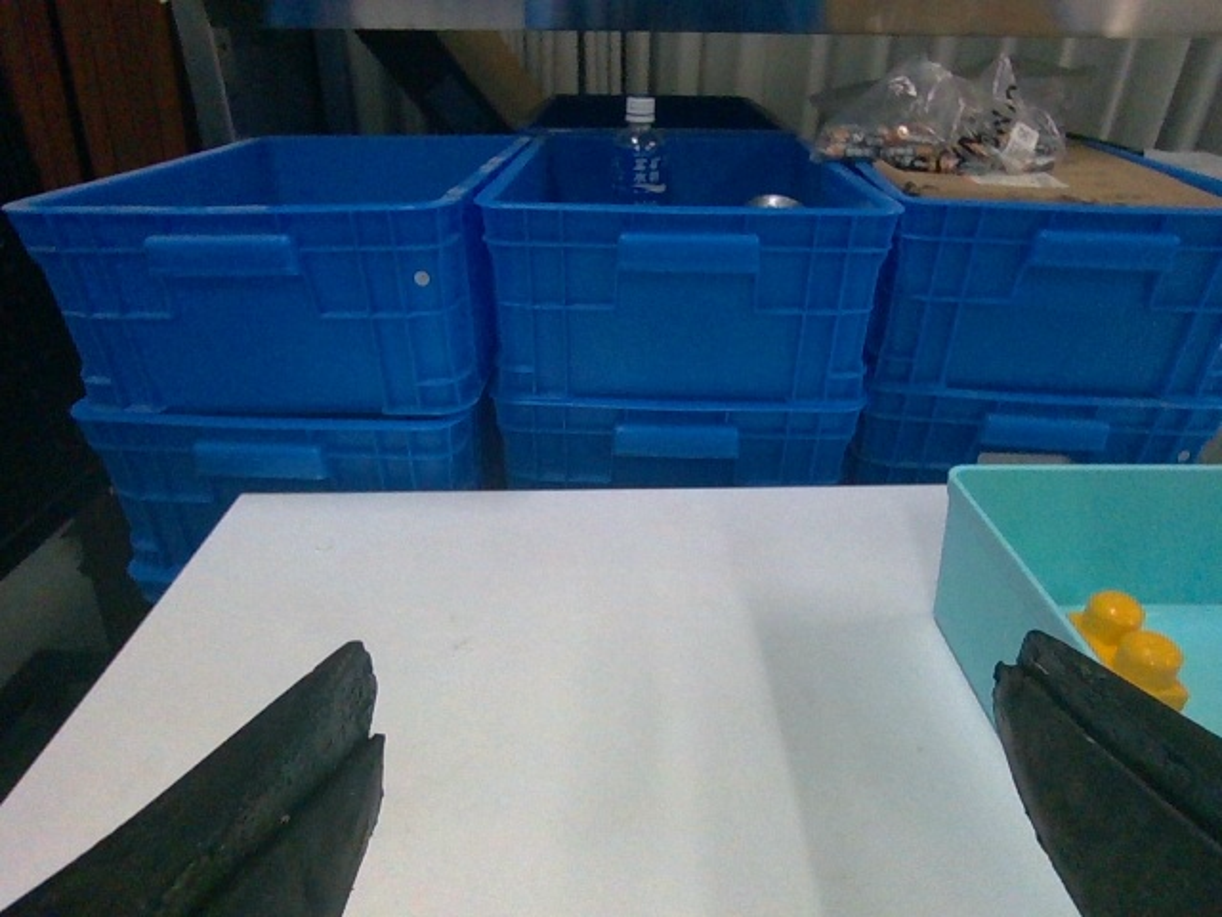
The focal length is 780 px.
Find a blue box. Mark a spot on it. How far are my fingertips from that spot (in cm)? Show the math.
Where the fingertips would meet: at (695, 651), depth ≈ 10.0 cm
Blue box: at (277, 276), depth ≈ 53.9 cm
Forward = object depth − fingertip depth = 53.9 − 10.0 = 43.9 cm
Right of the fingertips ≈ -25.4 cm
Down from the fingertips ≈ -16.4 cm
Total distance = √(forward² + right² + down²) = √(43.9² + (-25.4)² + (-16.4)²) = 53.3 cm
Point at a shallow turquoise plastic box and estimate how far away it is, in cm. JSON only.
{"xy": [1041, 535], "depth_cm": 46.3}
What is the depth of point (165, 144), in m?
0.827
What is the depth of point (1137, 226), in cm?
59.2
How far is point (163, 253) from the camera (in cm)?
52.6
